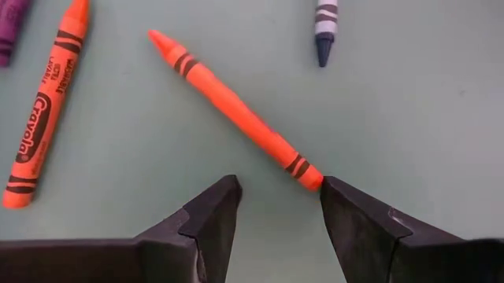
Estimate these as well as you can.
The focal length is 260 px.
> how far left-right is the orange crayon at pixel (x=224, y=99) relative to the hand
0.021 m to the left
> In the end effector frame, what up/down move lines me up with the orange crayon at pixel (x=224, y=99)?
0.038 m up
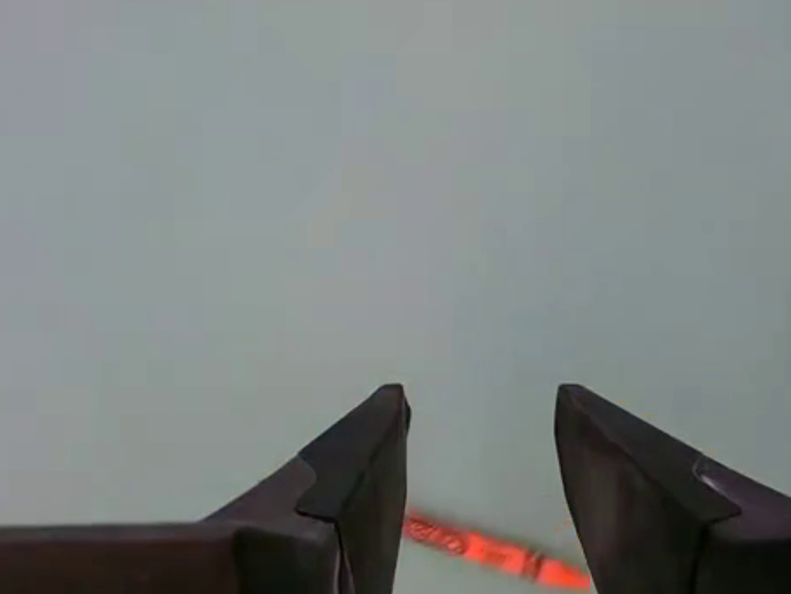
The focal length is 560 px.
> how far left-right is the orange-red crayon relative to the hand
0.019 m to the right
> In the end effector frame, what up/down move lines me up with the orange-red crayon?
0.095 m down
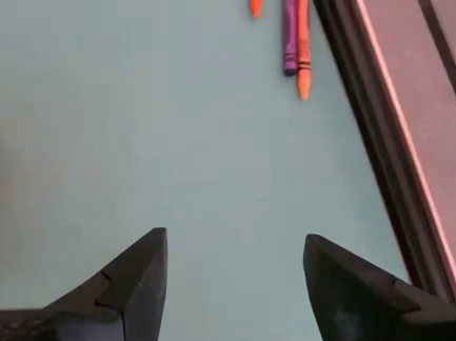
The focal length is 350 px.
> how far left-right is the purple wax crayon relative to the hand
0.048 m to the right
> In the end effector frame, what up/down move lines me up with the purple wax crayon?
0.073 m up
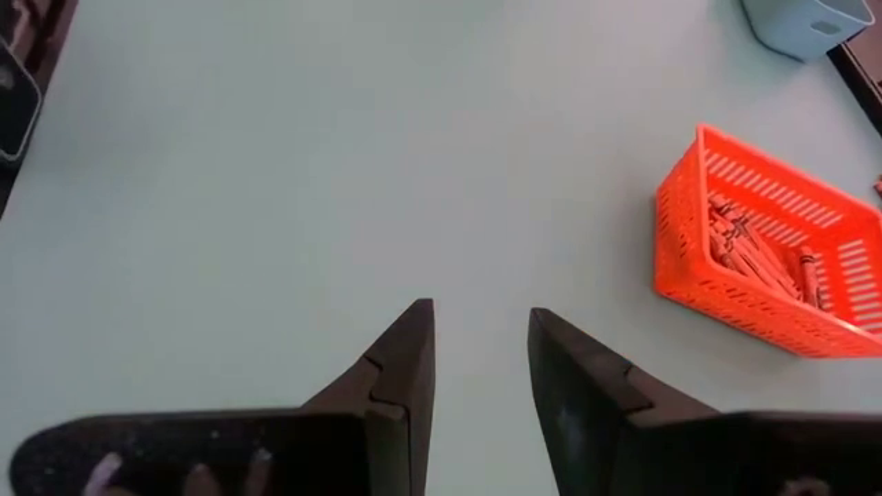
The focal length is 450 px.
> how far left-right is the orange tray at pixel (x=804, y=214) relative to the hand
0.243 m to the right
